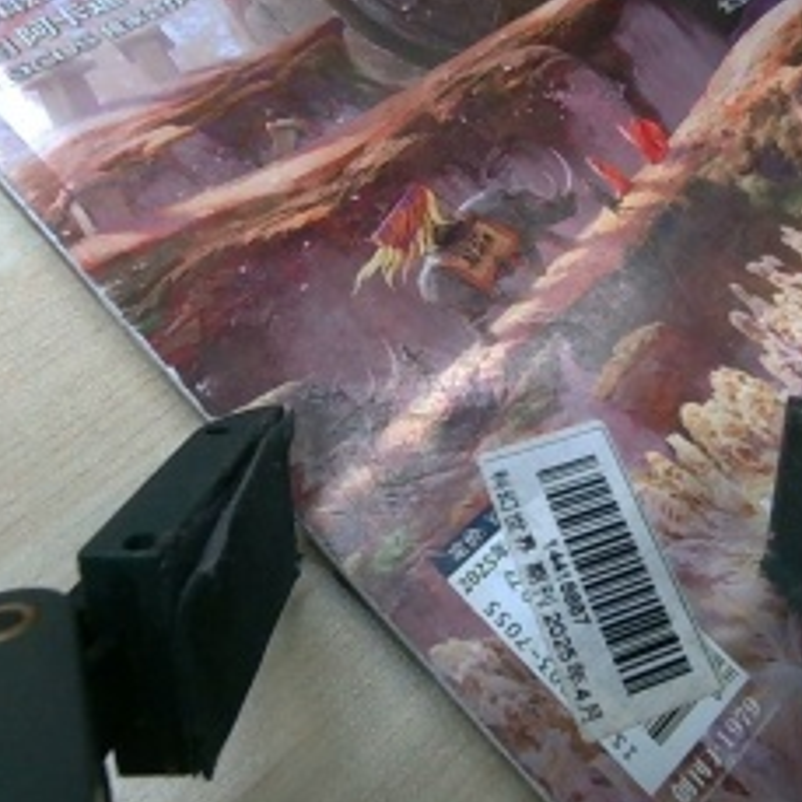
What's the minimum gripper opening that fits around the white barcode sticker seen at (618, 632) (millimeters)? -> Roughly 20 millimeters.
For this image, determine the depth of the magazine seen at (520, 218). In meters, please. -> Roughly 0.133 meters.
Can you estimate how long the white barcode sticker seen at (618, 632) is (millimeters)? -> Roughly 40 millimeters.
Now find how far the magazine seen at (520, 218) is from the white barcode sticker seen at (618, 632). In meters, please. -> Roughly 0.071 meters.
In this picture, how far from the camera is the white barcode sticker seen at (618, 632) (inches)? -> Roughly 4.1 inches.
